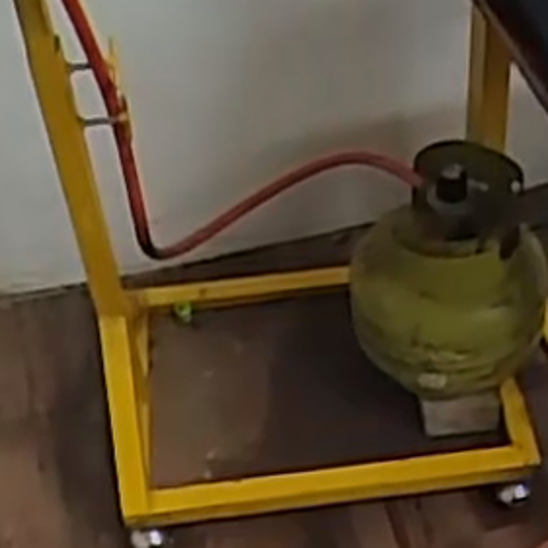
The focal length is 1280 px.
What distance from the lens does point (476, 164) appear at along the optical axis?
5.399ft

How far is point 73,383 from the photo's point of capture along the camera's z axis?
204.6 centimetres

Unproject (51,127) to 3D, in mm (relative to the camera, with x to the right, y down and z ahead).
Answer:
(-266, -176, 1564)

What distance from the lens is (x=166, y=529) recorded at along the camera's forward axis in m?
1.734

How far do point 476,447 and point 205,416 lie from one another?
0.375 m

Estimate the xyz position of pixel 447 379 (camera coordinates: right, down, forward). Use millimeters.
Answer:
(223, 136, 1639)

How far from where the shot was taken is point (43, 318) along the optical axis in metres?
2.066

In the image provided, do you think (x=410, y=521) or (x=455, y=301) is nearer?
(x=455, y=301)

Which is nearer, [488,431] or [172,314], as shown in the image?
[488,431]

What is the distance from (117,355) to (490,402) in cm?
50.4

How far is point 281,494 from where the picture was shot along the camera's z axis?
1726mm

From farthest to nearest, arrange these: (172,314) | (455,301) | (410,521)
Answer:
1. (172,314)
2. (410,521)
3. (455,301)

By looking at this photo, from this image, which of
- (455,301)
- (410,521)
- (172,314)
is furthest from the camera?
(172,314)

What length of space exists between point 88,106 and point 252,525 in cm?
62.4

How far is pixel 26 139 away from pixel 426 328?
0.673m

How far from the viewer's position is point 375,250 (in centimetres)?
164.2

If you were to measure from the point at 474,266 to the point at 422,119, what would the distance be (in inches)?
20.65

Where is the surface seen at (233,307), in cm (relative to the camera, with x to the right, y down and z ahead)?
(-6.2, 5.1, 196.8)

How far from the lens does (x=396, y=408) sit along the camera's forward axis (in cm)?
174.3

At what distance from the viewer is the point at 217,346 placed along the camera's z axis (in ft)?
6.196

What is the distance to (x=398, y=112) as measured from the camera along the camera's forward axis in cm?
201.0

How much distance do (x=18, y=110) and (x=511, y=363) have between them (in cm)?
77.2
